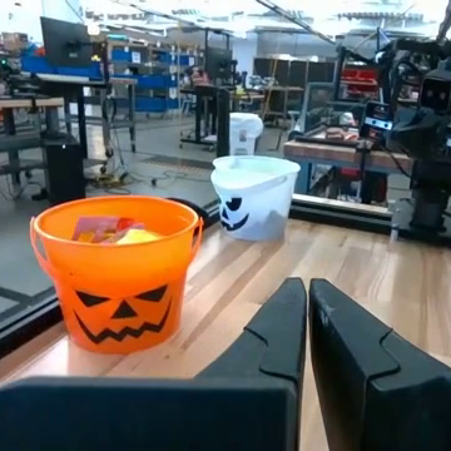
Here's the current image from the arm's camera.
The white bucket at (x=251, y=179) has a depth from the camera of 63.7 centimeters.
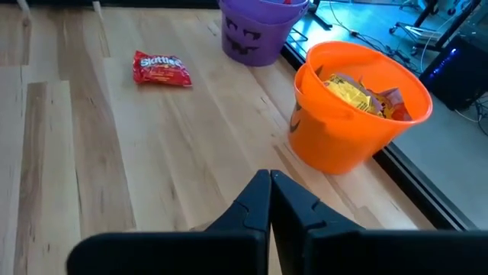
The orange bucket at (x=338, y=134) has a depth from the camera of 26.1 centimeters.
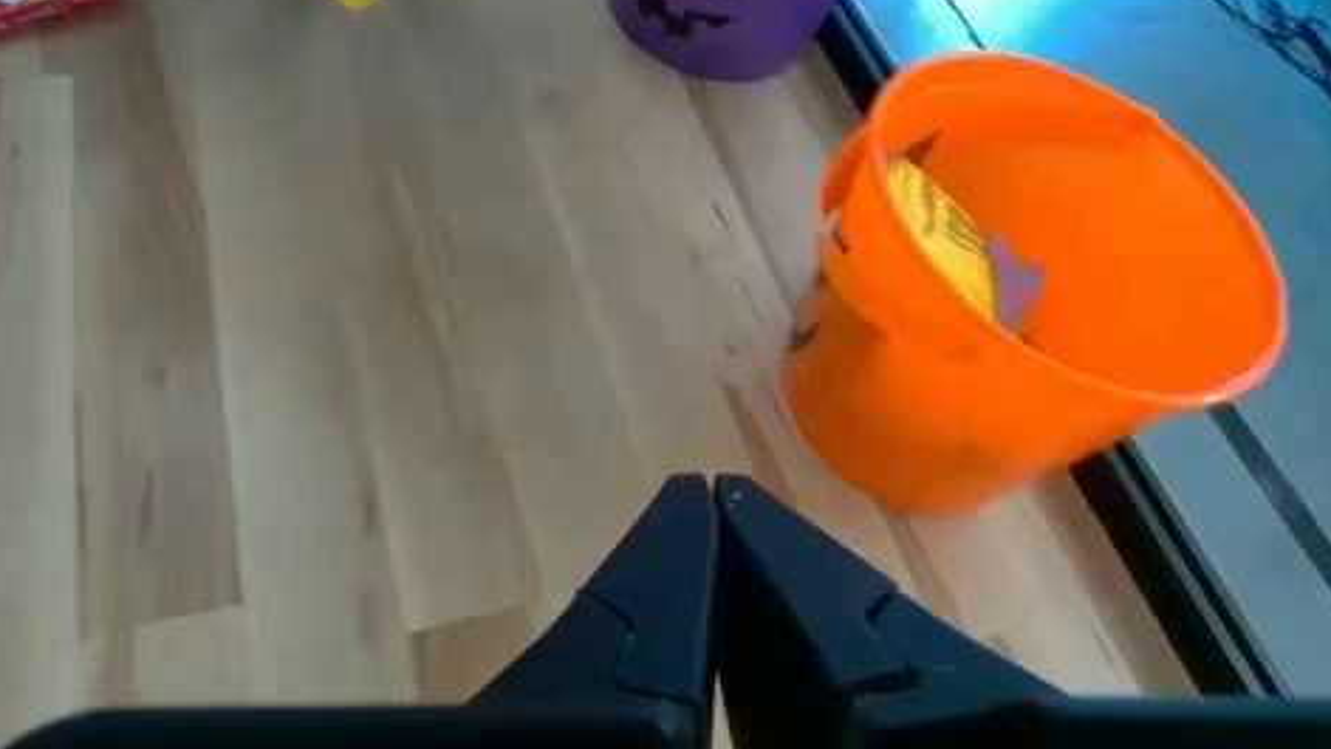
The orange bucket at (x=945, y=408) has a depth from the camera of 28.4 centimeters.
